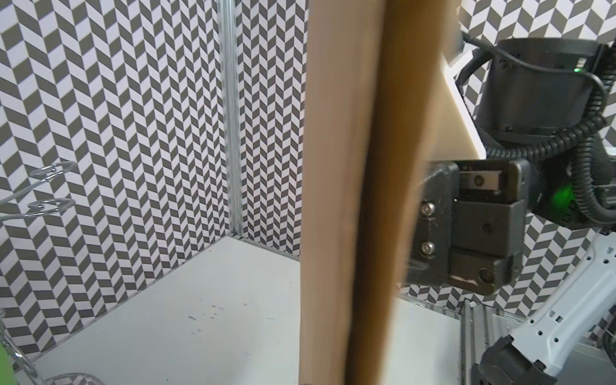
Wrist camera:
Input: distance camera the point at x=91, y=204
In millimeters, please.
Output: The point at x=91, y=204 sits about 558 mm away.
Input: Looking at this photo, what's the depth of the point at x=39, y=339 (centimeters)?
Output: Close to 50.5 cm.
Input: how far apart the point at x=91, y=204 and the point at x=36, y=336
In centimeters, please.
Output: Just about 24.9 cm.
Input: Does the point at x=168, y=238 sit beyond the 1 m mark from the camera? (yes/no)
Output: No.
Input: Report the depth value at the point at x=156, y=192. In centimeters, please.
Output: It's roughly 68.7 cm from the lens.
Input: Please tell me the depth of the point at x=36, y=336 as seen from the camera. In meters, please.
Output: Roughly 0.502 m from the viewpoint.
